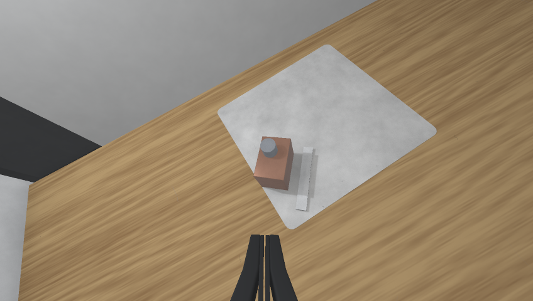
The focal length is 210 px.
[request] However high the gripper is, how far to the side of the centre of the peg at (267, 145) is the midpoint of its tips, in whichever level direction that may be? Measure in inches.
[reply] 5.4
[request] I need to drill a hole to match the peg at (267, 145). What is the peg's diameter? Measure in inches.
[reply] 0.9
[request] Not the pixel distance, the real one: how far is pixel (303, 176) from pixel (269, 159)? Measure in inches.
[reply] 2.9
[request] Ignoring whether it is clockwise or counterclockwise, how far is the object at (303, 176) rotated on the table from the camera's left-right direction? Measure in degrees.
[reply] 79
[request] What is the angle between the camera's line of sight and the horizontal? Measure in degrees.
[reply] 62
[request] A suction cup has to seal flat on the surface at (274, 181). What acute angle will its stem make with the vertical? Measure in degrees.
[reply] 89
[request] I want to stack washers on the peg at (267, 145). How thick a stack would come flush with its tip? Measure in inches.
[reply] 0.8
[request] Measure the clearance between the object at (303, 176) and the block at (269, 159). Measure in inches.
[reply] 0.6
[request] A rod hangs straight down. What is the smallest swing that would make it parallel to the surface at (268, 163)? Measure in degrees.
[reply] 90
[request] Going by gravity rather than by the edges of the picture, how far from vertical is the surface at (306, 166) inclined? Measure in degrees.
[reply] 90
